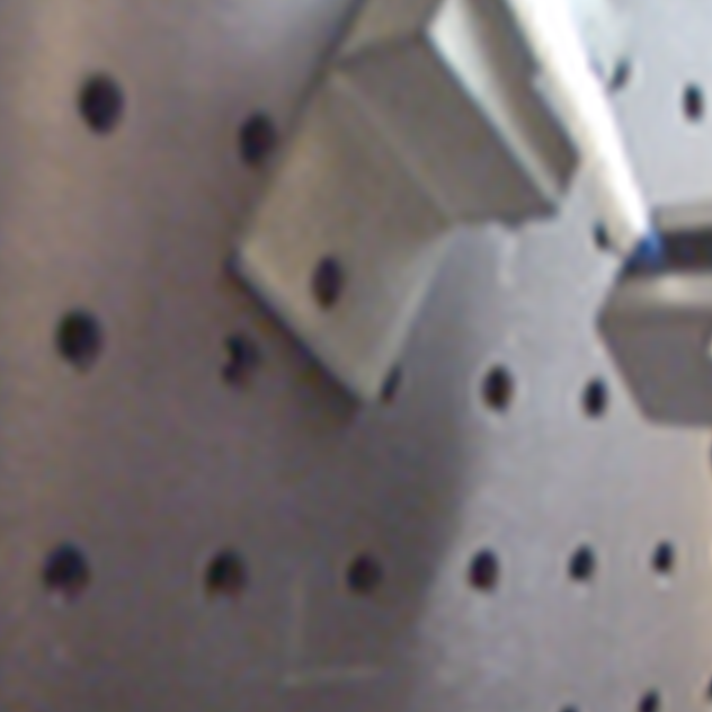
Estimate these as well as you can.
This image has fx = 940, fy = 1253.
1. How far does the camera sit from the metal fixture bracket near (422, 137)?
14.0 centimetres
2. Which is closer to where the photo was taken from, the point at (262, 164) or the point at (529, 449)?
the point at (262, 164)
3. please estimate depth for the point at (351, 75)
14.0 centimetres
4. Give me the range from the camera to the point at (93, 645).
12.9 centimetres
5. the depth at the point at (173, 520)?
13.5 centimetres
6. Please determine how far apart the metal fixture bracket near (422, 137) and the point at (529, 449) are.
5.3 centimetres
